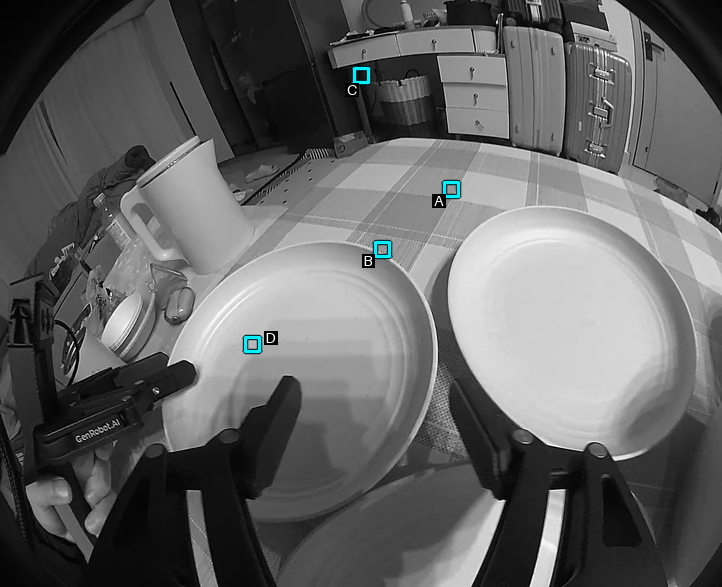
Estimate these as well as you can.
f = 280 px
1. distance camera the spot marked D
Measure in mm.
207 mm
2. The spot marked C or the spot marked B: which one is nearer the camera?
the spot marked B
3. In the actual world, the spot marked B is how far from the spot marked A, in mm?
124 mm
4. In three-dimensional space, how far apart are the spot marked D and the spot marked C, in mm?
2086 mm
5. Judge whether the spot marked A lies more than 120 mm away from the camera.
yes
